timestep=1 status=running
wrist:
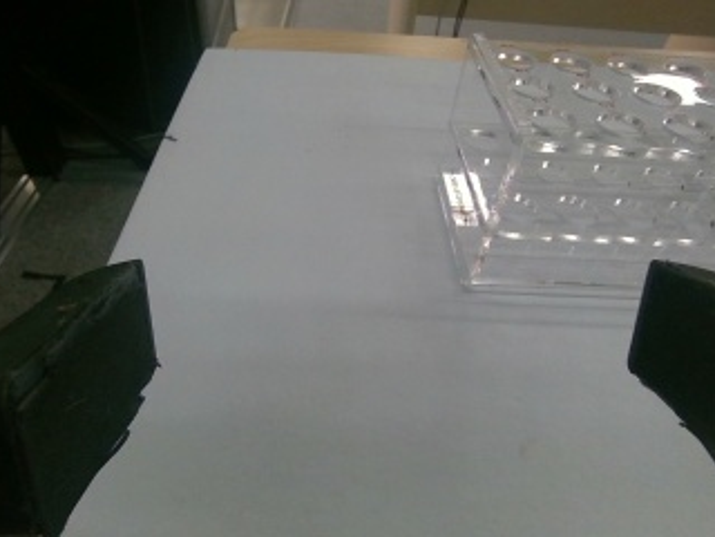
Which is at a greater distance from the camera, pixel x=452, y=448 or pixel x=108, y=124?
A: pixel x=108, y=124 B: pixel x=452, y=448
A
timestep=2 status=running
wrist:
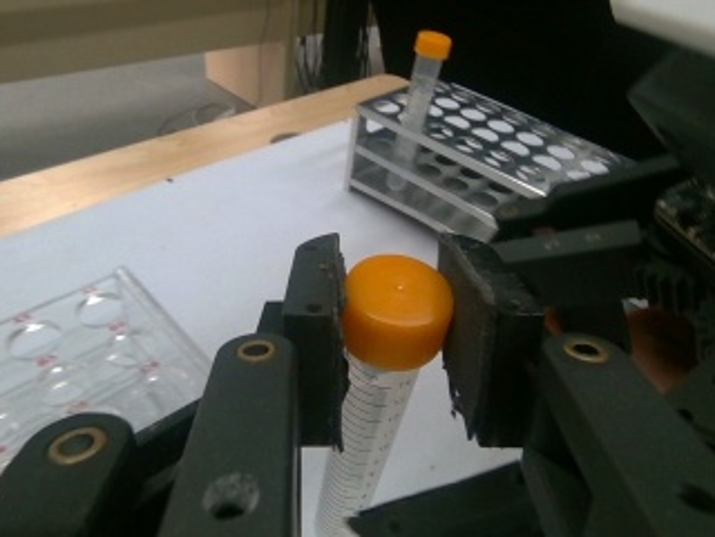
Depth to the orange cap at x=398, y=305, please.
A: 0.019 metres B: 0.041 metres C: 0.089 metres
C
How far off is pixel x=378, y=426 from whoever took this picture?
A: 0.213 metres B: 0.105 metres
B
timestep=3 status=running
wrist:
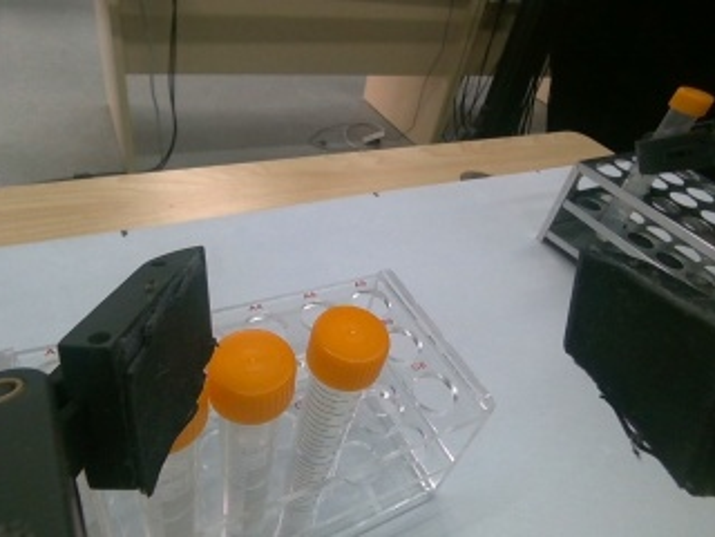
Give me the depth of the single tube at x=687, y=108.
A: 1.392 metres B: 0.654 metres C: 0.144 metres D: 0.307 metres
D
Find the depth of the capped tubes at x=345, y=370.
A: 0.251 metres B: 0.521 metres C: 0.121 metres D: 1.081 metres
C
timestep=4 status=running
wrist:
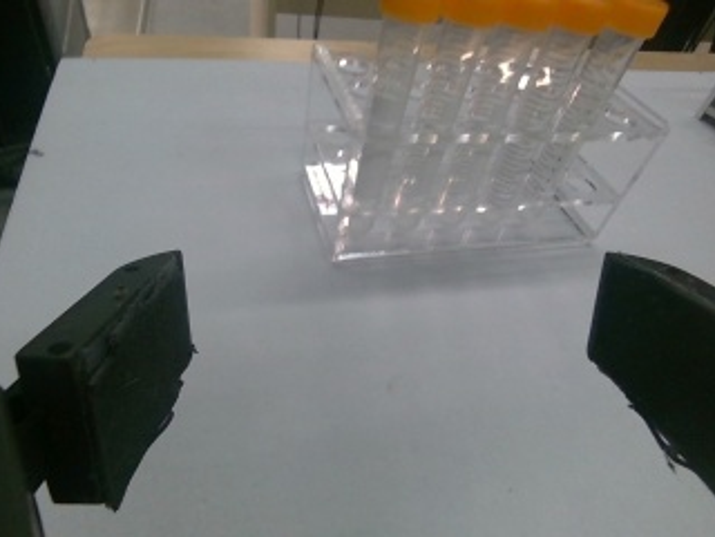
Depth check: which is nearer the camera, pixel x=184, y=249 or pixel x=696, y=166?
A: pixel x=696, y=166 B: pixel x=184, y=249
B
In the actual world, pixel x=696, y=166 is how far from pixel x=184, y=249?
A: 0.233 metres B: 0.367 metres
B
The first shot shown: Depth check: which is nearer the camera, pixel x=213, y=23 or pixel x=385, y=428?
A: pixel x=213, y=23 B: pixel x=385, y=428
B
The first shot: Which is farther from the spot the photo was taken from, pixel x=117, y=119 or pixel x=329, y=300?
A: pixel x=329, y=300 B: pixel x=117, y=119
B
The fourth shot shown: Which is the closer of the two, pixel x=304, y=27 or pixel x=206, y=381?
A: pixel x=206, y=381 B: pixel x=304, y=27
A
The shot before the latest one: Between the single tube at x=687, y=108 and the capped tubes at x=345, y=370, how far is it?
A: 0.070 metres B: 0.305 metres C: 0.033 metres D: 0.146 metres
B
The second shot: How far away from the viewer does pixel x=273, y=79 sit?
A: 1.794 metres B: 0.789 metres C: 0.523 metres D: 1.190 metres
A
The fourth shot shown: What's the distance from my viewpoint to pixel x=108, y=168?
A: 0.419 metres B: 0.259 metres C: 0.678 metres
B
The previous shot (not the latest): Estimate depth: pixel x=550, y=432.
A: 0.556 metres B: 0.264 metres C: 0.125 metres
B
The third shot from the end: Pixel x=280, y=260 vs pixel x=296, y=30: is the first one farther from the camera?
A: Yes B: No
B
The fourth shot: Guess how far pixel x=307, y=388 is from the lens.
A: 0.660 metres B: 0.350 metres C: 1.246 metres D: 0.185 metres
D
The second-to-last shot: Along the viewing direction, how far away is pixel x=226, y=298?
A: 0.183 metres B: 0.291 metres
B
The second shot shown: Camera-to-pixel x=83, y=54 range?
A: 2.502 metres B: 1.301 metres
B
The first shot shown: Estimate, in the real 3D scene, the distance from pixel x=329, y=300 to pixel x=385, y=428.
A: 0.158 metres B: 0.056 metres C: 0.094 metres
B
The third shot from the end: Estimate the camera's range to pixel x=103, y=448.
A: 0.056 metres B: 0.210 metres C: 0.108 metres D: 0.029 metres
A
